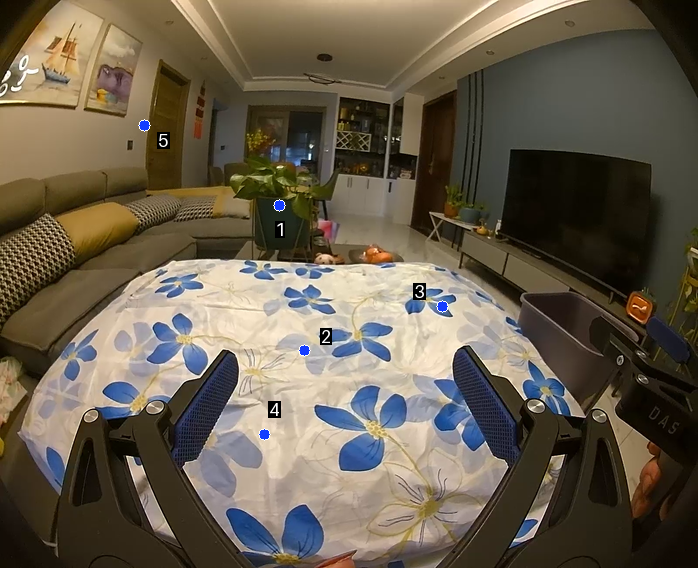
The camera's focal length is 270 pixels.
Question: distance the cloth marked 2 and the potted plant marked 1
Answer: 18.6 inches

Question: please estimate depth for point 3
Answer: 16.1 inches

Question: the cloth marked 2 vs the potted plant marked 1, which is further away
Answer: The potted plant

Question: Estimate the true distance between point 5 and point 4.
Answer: 116.4 inches

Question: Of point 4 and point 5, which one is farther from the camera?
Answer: Point 5

